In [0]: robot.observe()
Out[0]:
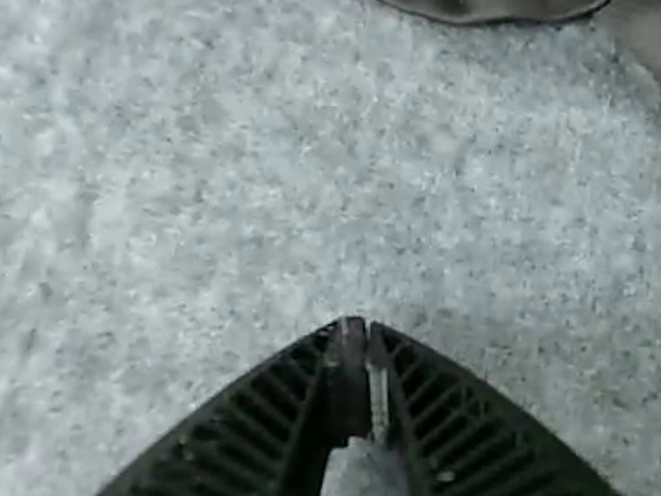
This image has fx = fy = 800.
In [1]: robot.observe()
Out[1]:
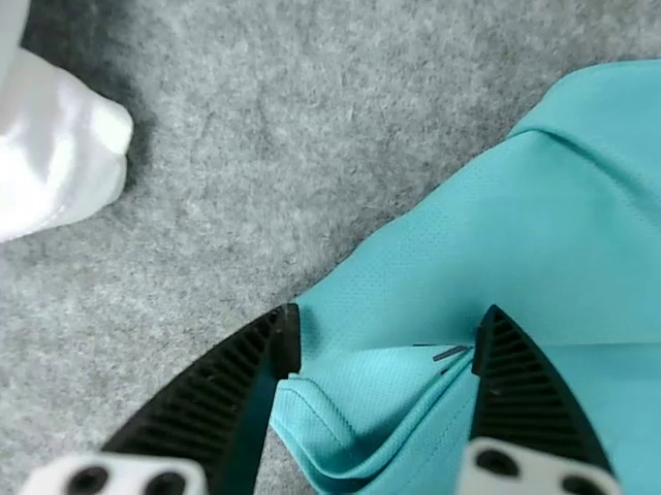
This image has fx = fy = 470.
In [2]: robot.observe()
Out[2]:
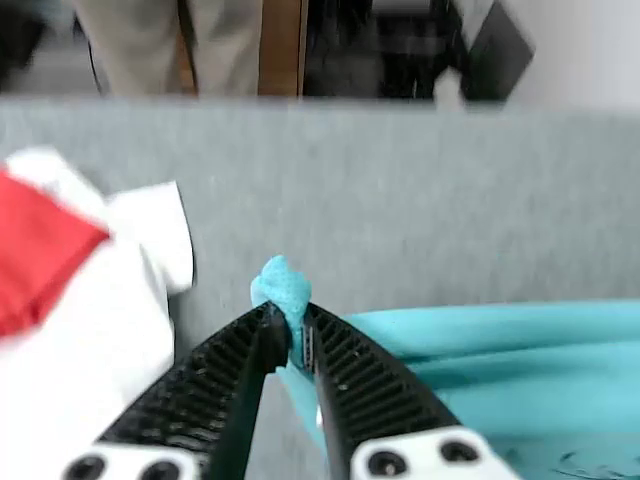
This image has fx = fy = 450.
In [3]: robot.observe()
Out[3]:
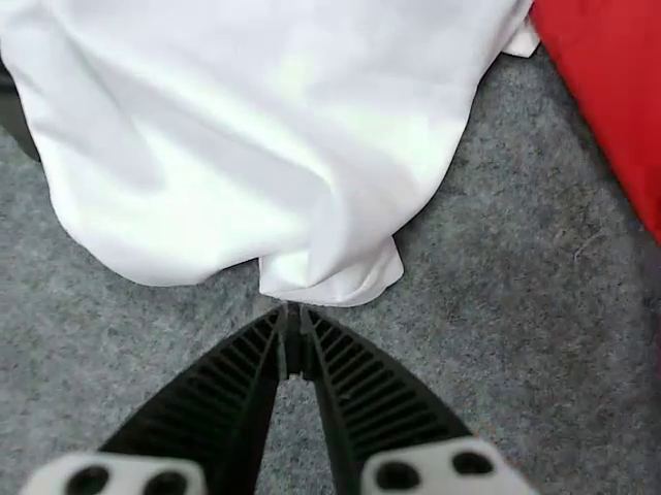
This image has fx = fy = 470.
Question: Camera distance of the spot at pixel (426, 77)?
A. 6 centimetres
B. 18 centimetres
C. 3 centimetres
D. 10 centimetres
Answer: B

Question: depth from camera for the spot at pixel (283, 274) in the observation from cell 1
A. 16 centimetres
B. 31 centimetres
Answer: A

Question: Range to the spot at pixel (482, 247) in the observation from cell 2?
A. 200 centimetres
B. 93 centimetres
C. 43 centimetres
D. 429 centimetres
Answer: C

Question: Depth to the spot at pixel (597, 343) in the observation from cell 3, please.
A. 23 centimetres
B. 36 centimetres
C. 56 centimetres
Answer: A

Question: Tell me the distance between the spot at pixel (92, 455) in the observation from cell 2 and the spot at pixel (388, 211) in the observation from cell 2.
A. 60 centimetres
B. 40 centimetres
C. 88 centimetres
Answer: B

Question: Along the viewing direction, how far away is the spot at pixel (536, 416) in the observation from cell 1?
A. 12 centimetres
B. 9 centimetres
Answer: B

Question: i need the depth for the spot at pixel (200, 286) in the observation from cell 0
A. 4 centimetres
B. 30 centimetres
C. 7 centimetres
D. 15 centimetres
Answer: D

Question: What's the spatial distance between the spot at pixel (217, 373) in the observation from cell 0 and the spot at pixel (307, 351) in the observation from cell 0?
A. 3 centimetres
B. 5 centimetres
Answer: A

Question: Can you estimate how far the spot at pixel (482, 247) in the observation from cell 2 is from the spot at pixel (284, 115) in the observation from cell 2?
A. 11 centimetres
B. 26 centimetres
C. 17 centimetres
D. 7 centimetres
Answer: B

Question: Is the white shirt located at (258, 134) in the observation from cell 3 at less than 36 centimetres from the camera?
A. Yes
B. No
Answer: A

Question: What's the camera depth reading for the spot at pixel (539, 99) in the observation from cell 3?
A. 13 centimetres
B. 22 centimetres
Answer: B

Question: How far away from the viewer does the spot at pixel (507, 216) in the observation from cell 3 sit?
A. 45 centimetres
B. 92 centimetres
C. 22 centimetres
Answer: C

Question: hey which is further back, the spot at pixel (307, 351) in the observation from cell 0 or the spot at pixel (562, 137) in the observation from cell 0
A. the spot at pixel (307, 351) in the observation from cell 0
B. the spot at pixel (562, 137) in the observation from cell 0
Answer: B

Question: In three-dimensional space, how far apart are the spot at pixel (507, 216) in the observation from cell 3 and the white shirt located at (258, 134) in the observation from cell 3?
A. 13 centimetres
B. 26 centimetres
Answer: A

